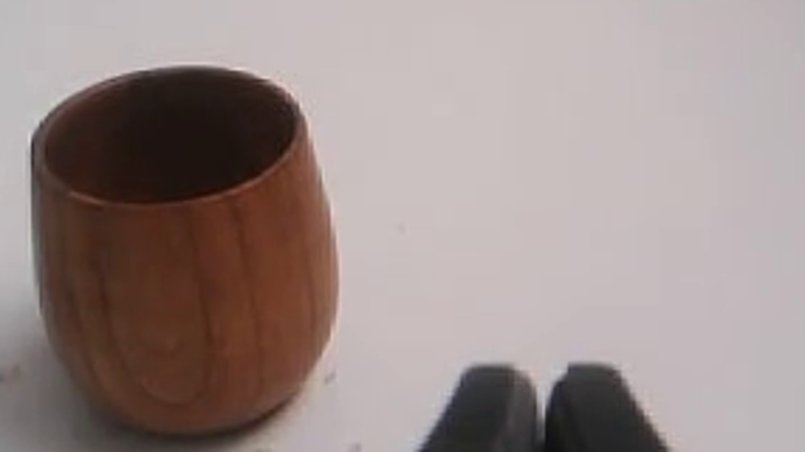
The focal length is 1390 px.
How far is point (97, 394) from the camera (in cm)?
35.3
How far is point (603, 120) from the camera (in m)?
0.511
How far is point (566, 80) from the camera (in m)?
0.533
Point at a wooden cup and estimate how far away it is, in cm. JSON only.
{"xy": [187, 275], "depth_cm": 33.3}
